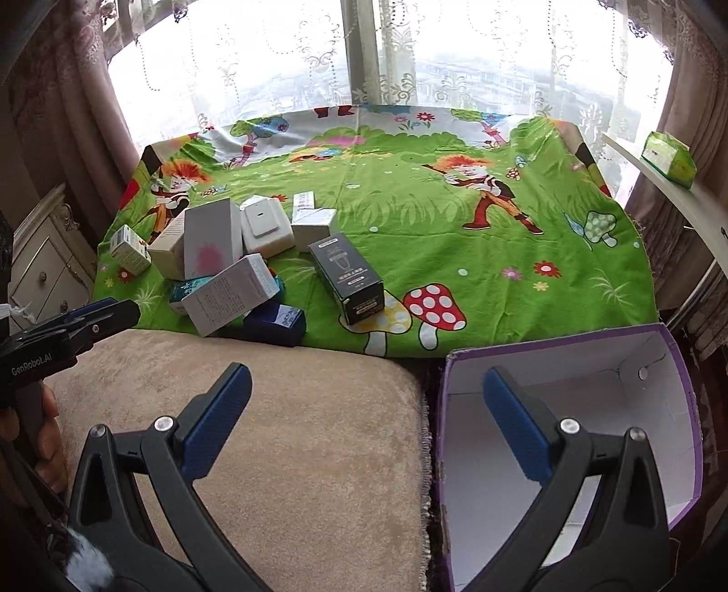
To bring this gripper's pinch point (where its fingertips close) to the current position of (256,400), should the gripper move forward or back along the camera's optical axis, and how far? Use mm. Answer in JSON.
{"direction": "forward", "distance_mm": 21}

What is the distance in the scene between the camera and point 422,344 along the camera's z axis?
9.06 inches

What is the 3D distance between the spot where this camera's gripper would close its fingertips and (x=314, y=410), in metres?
0.06

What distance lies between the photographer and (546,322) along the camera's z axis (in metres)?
0.23

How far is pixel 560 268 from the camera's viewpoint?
27.3cm

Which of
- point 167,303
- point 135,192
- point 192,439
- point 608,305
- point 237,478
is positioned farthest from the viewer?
point 135,192

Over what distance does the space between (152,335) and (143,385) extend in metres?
0.09

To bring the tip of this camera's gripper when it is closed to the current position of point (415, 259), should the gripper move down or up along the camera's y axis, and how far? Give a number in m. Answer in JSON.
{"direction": "up", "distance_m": 0.061}

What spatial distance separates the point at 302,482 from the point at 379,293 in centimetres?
16.0

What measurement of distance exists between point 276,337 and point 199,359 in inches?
2.66

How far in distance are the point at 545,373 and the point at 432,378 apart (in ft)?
0.46

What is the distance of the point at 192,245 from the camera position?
10.71 inches

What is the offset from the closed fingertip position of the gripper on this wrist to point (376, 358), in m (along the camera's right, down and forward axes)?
(0.006, 0.027, 0.100)

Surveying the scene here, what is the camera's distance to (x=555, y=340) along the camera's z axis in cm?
20.7

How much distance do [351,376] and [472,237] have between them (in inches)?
8.88

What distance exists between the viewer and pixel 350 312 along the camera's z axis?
232mm

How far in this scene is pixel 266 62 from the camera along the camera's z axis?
1.701 ft

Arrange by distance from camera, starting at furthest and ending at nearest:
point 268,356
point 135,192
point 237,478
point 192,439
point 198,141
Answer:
point 198,141 → point 135,192 → point 268,356 → point 237,478 → point 192,439

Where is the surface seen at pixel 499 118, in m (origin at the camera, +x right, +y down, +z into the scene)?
(0.335, -0.419, 0.568)

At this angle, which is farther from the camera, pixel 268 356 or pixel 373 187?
pixel 373 187

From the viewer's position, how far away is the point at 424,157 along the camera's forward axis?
497 mm

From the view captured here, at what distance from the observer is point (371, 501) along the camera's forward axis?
0.371ft

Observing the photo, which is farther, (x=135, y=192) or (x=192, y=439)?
(x=135, y=192)

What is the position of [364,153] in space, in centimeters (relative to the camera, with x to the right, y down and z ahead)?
(-0.9, -26.0, 52.3)

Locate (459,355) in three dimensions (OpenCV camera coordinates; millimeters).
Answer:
(73, 58, 212)

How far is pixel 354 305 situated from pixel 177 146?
23.90 inches

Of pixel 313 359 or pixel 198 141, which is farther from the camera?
pixel 198 141
